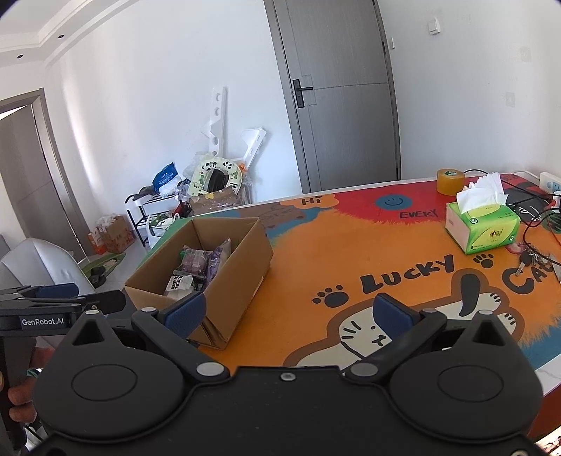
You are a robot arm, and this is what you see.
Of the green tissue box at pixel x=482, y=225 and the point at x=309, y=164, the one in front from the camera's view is the green tissue box at pixel x=482, y=225.
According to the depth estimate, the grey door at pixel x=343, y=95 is 1.8 meters from the camera.
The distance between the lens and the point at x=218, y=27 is 1.5 meters.
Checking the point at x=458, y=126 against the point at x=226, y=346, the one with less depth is the point at x=226, y=346.
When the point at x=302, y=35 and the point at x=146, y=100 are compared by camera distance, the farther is the point at x=146, y=100.
